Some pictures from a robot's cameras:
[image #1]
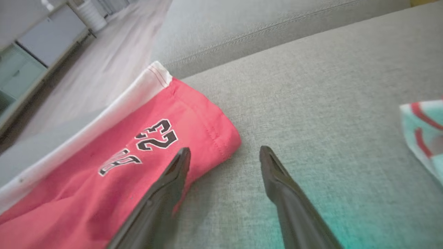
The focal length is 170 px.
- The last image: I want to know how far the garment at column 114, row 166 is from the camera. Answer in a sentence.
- I'd say 117mm.
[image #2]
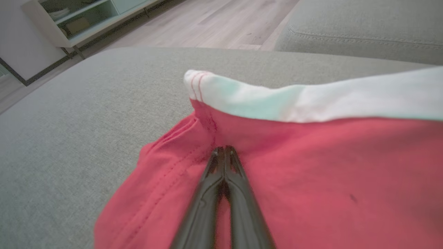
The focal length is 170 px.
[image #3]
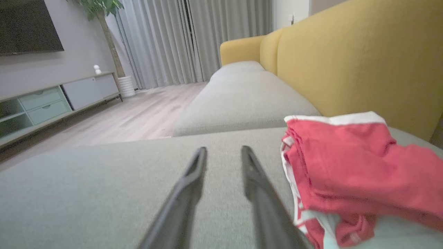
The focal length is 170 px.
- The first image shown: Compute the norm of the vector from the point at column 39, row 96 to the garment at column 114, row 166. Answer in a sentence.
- I'd say 2628mm.
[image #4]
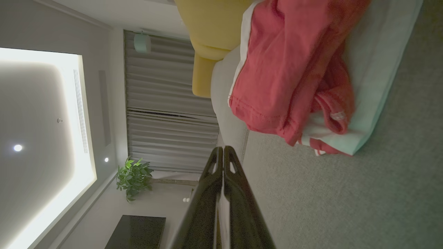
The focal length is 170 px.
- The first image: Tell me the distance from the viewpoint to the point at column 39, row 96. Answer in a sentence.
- It's roughly 1803mm from the lens.
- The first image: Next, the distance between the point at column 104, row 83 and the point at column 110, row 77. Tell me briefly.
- Roughly 75mm.
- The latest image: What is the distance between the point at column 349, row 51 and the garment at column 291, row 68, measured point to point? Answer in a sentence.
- My estimate is 59mm.
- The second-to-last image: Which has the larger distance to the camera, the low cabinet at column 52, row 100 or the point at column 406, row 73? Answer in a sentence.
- The low cabinet at column 52, row 100, it's more distant.
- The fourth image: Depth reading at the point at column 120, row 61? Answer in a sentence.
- Its depth is about 3310mm.
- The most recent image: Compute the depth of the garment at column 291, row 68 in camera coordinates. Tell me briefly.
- Approximately 117mm.
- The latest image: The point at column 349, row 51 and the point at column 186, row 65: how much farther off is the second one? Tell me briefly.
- 3371mm.
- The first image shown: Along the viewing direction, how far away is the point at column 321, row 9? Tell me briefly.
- Maybe 284mm.
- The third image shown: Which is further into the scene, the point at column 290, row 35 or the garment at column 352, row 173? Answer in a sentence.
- The point at column 290, row 35 is further away.
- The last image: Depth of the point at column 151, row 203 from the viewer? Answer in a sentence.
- Its depth is about 3248mm.
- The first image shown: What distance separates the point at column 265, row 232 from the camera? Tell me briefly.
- 94mm.
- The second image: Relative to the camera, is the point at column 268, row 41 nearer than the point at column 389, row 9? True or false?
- False.
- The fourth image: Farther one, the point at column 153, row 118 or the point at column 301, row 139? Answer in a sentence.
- The point at column 153, row 118 is further away.
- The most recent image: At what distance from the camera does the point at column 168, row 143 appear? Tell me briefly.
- 4070mm or so.
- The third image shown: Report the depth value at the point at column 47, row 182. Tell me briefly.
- About 326mm.
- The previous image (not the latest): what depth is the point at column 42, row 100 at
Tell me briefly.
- Roughly 1691mm.
